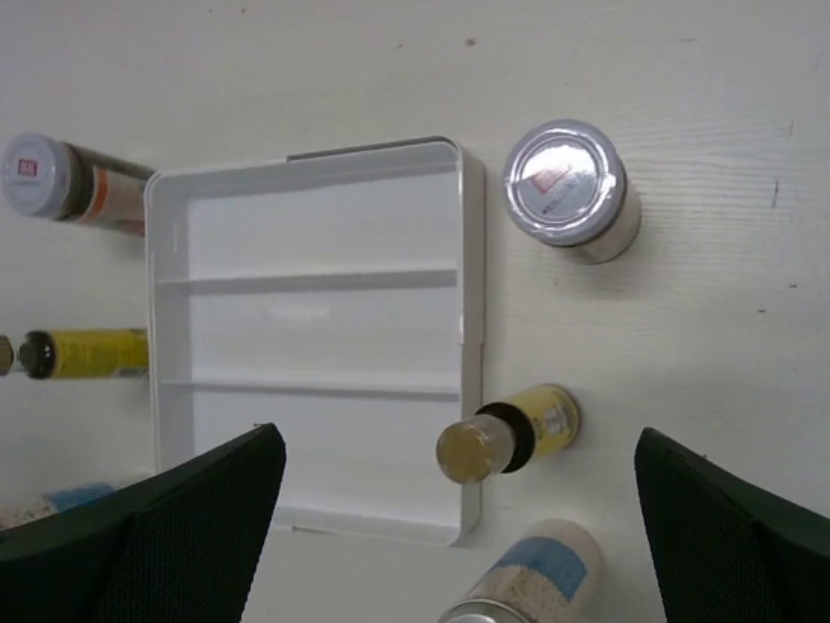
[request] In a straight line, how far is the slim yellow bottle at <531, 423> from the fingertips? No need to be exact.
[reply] 158 mm
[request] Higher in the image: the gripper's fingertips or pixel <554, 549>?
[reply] The gripper's fingertips
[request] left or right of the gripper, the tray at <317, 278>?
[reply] Left
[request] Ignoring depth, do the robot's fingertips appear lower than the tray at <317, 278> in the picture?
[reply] Yes
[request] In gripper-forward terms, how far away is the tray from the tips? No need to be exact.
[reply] 258 mm
